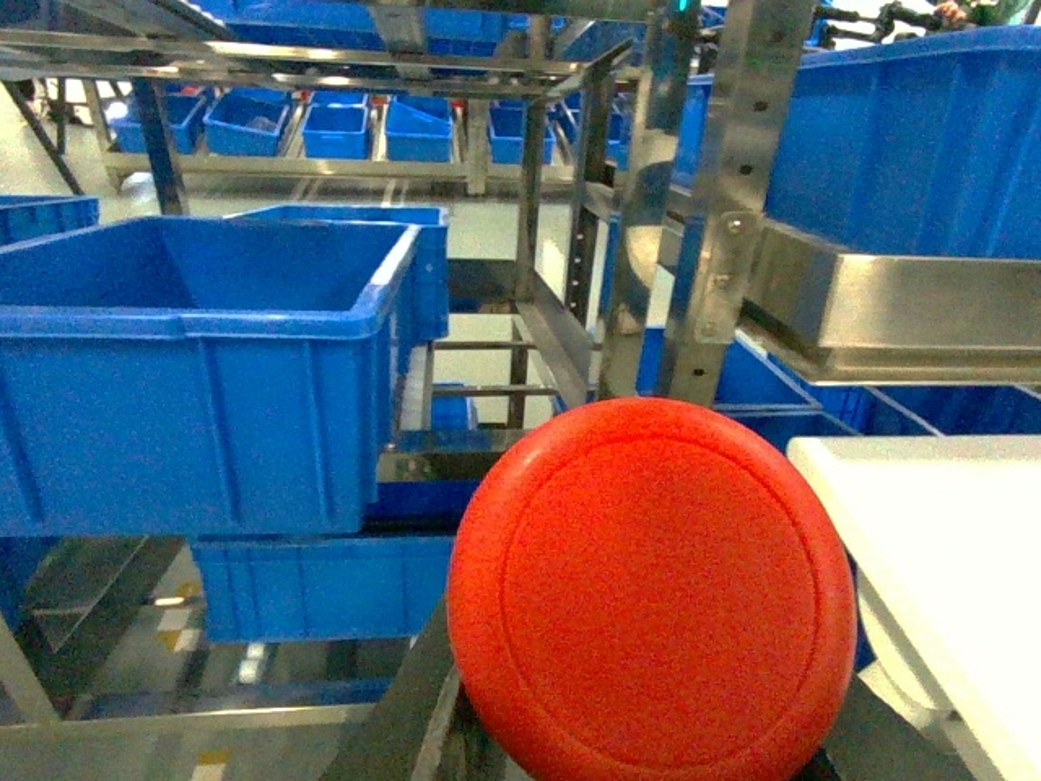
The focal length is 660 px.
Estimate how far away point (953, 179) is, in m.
0.473
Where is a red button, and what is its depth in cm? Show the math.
Location: (653, 589)
Endpoints: (449, 589), (851, 589)
Size in the image = 851 - 449 = 402 px
True size ~ 4.0 cm
Depth = focal length * true size / size in the image = 660 * 4.0 / 402 = 6.6 cm
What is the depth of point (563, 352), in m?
0.986
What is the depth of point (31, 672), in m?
0.754
